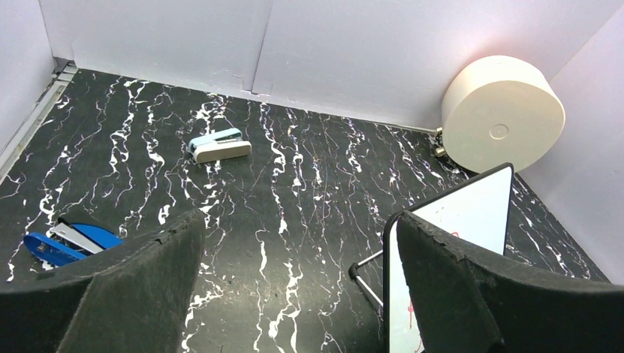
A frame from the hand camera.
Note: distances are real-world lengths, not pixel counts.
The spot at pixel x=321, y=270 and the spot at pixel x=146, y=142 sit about 0.363 m from each other.
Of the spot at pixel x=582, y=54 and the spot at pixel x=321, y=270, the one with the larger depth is the spot at pixel x=582, y=54.
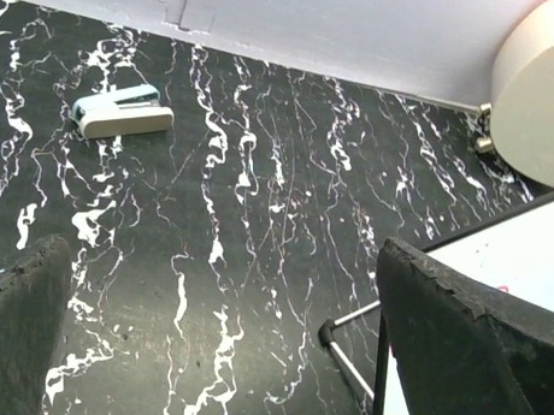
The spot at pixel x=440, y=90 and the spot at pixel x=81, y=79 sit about 0.585 m from each other.
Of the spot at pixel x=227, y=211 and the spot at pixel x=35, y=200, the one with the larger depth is the spot at pixel x=227, y=211.
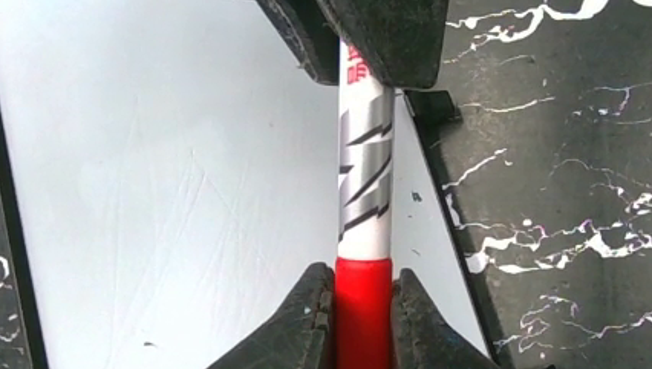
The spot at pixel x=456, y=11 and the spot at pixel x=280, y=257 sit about 0.199 m from each other.
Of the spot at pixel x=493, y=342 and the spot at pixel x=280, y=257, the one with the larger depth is the spot at pixel x=493, y=342.
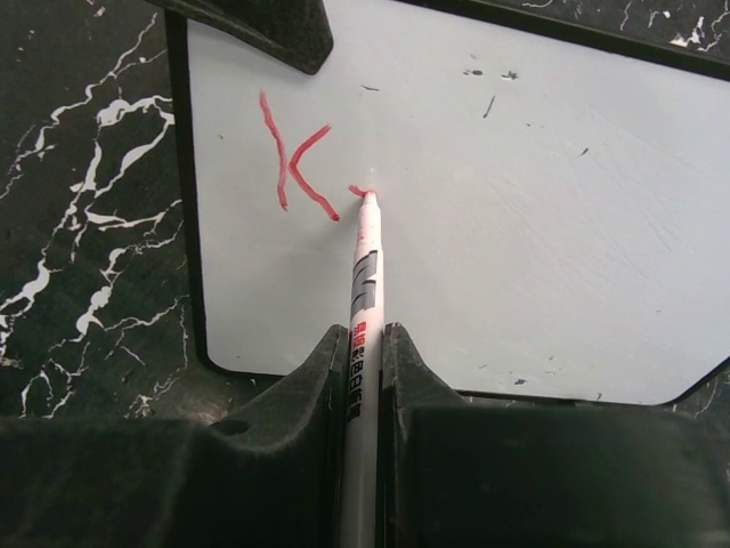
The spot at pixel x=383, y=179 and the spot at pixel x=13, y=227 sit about 0.229 m from each other.
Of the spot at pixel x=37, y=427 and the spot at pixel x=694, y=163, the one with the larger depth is the spot at pixel x=694, y=163.
